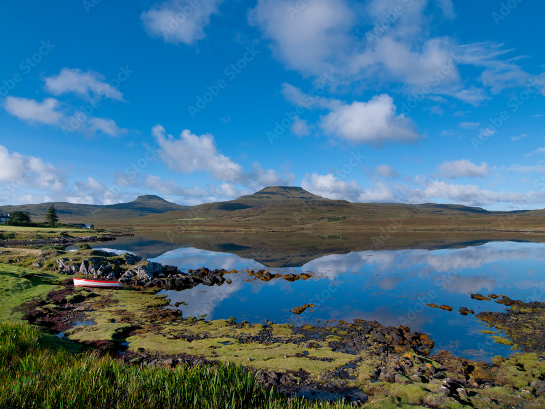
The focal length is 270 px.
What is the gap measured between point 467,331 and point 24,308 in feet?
102

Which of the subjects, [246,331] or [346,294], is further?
[346,294]

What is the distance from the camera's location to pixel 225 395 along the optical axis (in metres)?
7.44

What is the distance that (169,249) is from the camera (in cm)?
6663

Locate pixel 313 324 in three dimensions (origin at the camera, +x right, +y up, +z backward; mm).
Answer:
(2989, -8884, -19829)

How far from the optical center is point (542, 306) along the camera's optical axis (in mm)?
22979

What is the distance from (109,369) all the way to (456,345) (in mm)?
18359

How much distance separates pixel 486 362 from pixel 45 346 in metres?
21.0

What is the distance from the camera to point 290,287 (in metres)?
30.5

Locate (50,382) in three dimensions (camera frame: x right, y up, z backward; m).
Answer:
(-5.55, -4.48, -6.40)

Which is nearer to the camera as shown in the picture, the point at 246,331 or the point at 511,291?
the point at 246,331

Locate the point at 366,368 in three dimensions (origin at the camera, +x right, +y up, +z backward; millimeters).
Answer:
(4534, -8031, -13286)

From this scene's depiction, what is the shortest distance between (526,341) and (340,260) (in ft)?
104

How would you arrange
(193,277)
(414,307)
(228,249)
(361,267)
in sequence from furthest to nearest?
(228,249) → (361,267) → (193,277) → (414,307)

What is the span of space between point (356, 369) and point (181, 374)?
9.05 m

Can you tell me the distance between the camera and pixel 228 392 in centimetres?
738

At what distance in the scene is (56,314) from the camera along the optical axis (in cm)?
1918

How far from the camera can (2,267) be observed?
950 inches

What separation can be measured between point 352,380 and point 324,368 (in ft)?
5.21

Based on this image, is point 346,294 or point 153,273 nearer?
point 346,294

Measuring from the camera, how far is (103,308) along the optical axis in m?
22.0

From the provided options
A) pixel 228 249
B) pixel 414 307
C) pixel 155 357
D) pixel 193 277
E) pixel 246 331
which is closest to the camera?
pixel 155 357

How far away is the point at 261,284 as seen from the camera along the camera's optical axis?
3165cm
